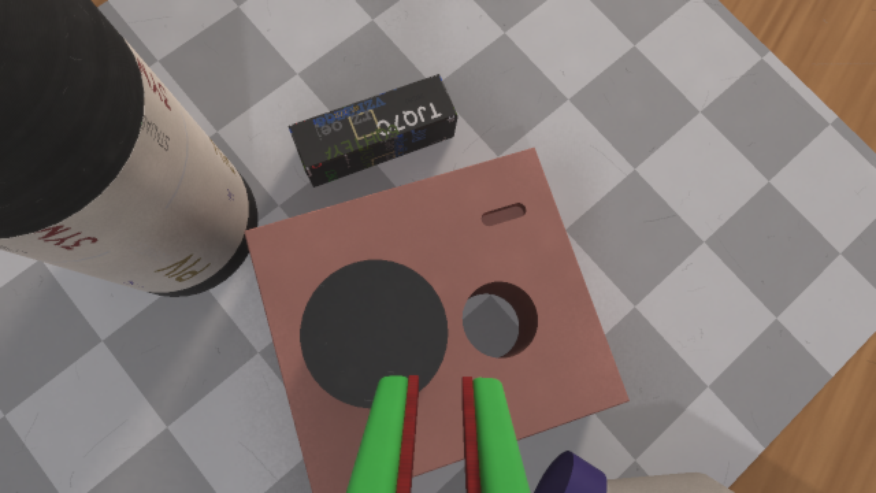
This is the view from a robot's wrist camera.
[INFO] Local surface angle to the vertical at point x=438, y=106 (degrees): 90°
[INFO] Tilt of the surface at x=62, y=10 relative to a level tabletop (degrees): 62°
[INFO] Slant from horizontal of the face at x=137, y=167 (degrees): 90°
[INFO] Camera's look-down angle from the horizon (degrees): 77°
